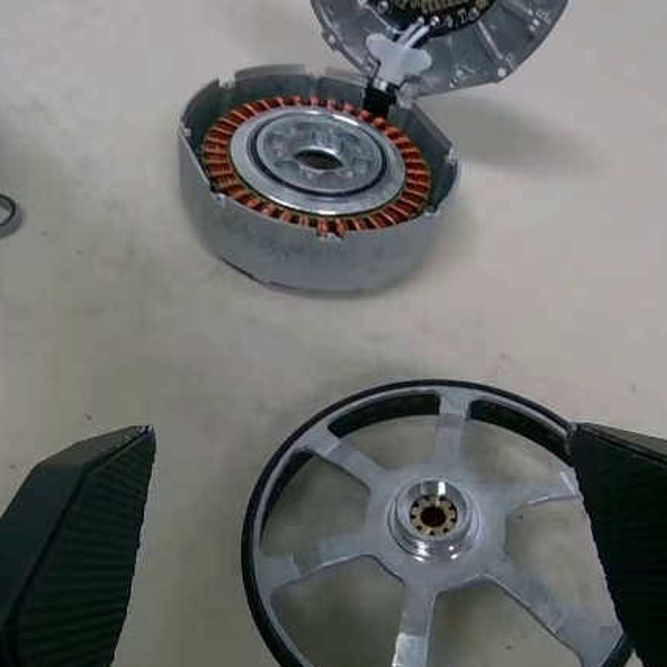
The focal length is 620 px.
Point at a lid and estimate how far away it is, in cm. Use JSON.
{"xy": [420, 47], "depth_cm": 21.7}
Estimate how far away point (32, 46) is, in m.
0.265
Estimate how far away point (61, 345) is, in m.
0.179
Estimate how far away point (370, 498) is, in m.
0.151
